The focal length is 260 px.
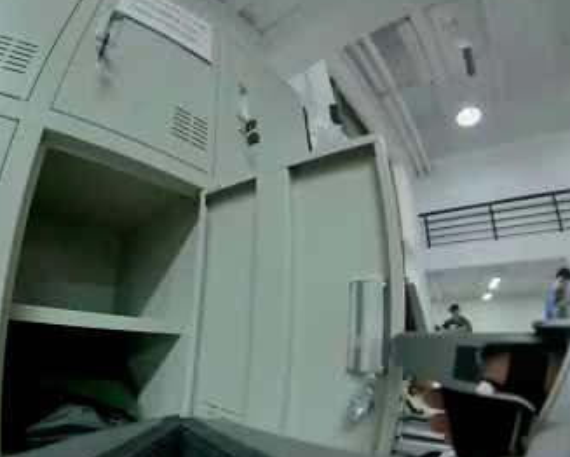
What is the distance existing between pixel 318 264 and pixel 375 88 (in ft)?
16.828

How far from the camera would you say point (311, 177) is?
0.351 meters

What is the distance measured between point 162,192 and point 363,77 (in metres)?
4.861

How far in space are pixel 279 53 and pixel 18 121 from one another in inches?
63.23

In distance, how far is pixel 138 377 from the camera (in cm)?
40.0

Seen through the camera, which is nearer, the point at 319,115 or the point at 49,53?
the point at 49,53

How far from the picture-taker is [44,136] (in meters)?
0.227

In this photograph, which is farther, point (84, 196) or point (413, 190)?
point (413, 190)

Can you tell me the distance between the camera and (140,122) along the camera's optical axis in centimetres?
33.9

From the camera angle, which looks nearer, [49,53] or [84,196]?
[49,53]

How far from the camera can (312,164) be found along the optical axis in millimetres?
346

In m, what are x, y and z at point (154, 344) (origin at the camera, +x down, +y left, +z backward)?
(0.208, 0.225, -0.400)

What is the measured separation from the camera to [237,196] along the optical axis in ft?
1.260

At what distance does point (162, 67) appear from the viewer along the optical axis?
40.5 cm

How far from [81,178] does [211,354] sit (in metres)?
0.366

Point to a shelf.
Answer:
(95,316)

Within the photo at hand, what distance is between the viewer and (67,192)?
0.391 meters

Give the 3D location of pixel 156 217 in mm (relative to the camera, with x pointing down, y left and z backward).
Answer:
(-33, 271, -527)

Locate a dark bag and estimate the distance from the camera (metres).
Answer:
[67,414], 0.207 metres
